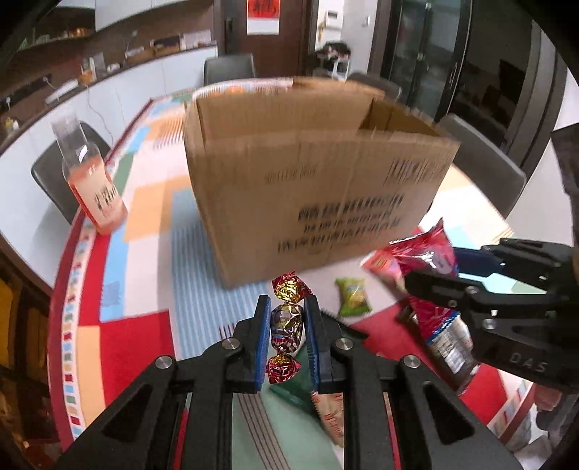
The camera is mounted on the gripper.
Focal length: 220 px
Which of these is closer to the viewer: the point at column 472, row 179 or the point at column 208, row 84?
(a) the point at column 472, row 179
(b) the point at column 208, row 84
a
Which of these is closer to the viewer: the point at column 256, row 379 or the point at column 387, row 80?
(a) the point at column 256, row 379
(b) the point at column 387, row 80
a
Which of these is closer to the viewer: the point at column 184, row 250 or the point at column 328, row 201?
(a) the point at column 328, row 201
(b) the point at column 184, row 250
a
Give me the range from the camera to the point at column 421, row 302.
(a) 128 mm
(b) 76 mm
a
